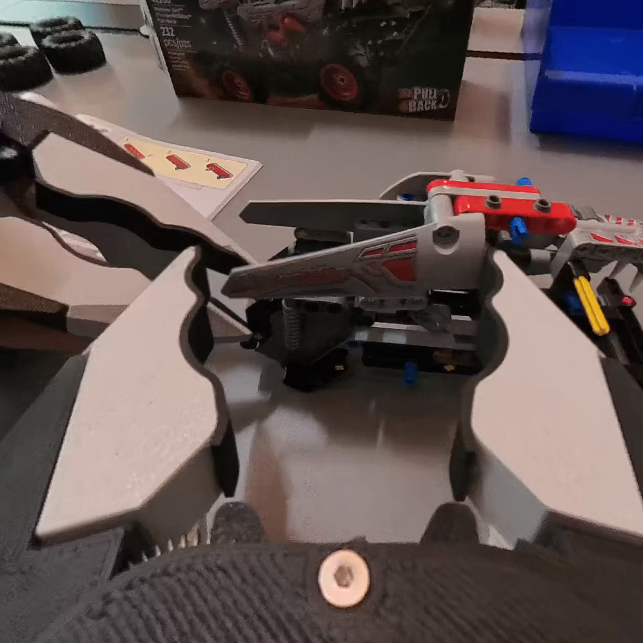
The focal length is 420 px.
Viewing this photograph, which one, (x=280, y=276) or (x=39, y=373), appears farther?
(x=39, y=373)

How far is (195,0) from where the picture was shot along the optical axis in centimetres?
32.2

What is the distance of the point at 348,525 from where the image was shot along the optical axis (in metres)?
0.166

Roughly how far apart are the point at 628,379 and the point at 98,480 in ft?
0.308

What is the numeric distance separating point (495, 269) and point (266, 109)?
0.330 meters

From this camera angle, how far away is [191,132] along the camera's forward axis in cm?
35.4

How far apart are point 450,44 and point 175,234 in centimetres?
26.4

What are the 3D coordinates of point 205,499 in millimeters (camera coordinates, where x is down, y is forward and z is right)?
(29, 76, -19)

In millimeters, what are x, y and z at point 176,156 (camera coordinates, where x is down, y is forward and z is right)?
(-132, 329, -113)

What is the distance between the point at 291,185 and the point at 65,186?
6.52 inches

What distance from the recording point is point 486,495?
72 mm

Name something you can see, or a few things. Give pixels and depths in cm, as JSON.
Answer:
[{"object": "instruction booklet", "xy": [194, 165], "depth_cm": 32.0}, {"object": "lego box", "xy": [309, 6], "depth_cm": 30.2}, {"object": "red beam", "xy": [500, 206], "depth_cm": 13.1}]

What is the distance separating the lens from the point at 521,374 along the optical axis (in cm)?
8.2

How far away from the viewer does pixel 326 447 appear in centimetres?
18.4

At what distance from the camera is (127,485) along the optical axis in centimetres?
6.7

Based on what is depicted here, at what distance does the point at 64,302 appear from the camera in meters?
0.141
